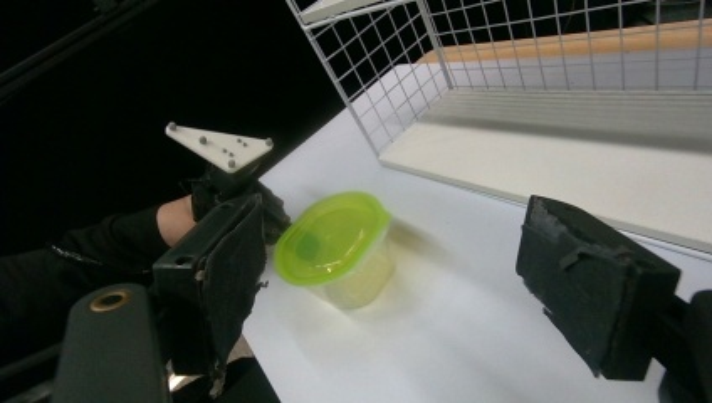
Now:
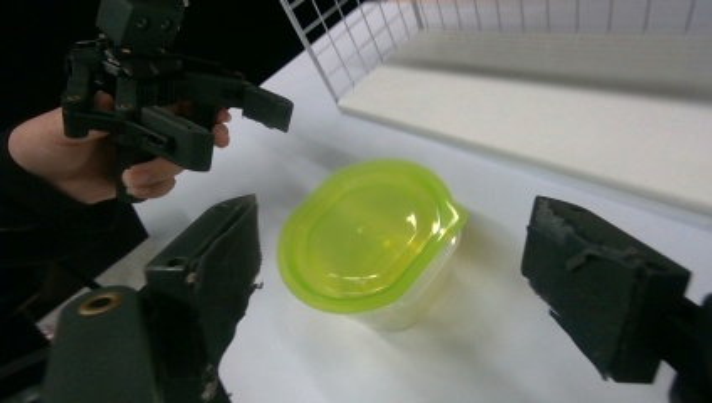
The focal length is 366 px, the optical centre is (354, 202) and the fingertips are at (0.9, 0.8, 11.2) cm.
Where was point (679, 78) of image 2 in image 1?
[689, 130]
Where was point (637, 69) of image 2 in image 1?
[651, 123]
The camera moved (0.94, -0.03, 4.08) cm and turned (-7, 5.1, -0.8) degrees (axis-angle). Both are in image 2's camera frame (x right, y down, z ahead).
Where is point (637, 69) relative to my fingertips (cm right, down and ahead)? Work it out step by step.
Match in image 1: (651, 123)
Lens distortion: small
Without the rotation = (651, 123) rotated by (7, -5.1, 0.8) degrees = (610, 85)
Shift in x = 610 - 637 = -27 px
Pixels from centre = 610 - 354 = 256 px
Depth = (focal length × move right - pixels from centre × move ahead) / shift = (366 × 0.94 - 256 × 4.08) / (-27) = (344.04 - 1044.48) / (-27) = -700.44 / (-27) = 25.9 cm
Right of the camera ≈ 20.3 cm
Down from the camera ≈ -9.5 cm
Offset = (right, down, depth) - fingertips = (20.3, -9.5, 25.9) - (0.9, 0.8, 11.2) = (19.4, -10.3, 14.7) cm
Between the fingers? no
